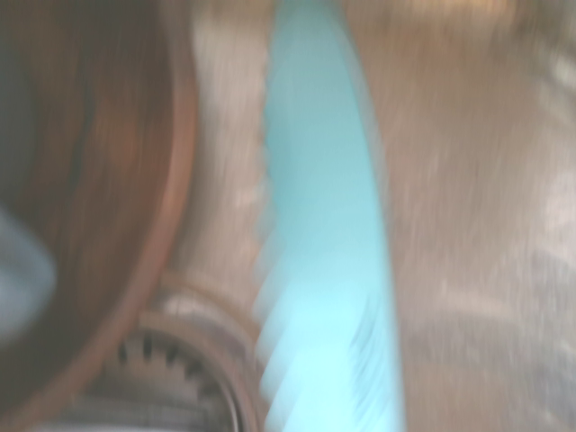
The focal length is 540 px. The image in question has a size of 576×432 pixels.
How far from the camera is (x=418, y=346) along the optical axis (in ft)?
0.58

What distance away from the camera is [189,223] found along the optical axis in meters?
0.17

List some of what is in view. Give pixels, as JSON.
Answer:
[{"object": "knife", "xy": [325, 226]}]

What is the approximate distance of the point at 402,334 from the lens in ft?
0.57

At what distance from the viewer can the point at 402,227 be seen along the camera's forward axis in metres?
0.17

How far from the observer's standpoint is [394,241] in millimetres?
175
